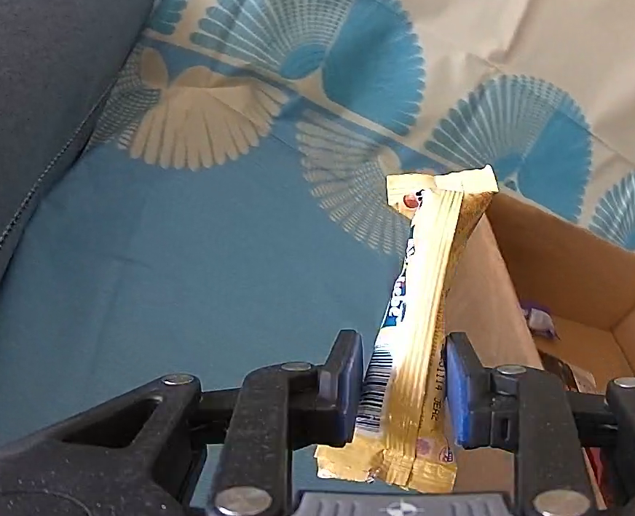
Out of point x=198, y=5 and point x=408, y=55, the one further from the camera is point x=408, y=55.
Relative to the camera, point x=591, y=65 sits at a depth of 633 mm.
Point x=247, y=361 is at a depth of 370 mm.
Relative to the camera, point x=385, y=413 sits at a depth of 136 mm.
